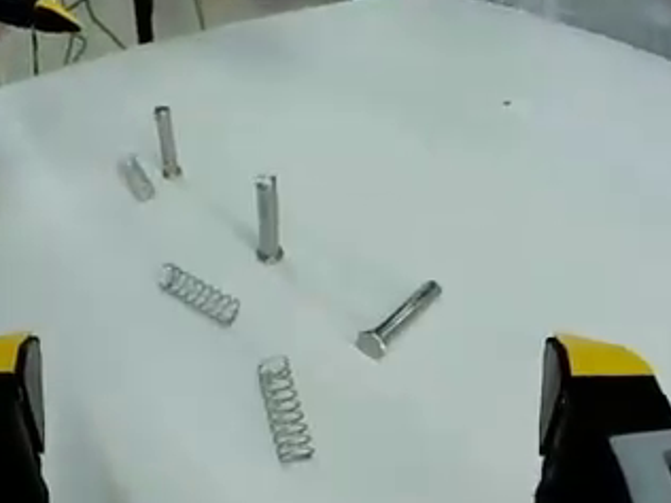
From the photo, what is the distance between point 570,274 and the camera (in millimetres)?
274

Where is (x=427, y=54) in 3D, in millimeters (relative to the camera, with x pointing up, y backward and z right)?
(282, -607, 143)

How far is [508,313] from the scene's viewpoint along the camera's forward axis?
0.252 m

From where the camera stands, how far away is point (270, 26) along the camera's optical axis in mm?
701

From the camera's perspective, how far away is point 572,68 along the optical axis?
611mm

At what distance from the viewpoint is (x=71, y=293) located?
9.40 inches

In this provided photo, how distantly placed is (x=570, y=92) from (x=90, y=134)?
0.592 metres

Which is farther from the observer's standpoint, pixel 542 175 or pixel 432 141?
pixel 432 141

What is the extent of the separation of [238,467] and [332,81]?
17.57 inches

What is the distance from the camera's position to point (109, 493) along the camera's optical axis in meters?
0.158

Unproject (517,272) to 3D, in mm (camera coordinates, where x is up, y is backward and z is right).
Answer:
(-18, -276, 117)

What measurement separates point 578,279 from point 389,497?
7.34 inches

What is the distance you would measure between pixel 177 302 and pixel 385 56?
0.487 meters

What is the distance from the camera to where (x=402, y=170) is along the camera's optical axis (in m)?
0.362

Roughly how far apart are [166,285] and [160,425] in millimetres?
93

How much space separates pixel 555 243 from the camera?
298mm

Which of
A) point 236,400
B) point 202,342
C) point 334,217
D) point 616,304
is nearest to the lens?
point 236,400

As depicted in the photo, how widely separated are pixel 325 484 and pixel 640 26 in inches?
43.38

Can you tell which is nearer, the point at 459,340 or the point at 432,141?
the point at 459,340

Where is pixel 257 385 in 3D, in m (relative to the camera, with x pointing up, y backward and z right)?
(-0.066, -0.212, -0.035)

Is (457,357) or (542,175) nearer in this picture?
(457,357)

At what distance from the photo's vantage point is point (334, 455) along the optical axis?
0.186m

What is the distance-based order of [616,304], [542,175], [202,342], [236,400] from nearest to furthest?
[236,400], [202,342], [616,304], [542,175]
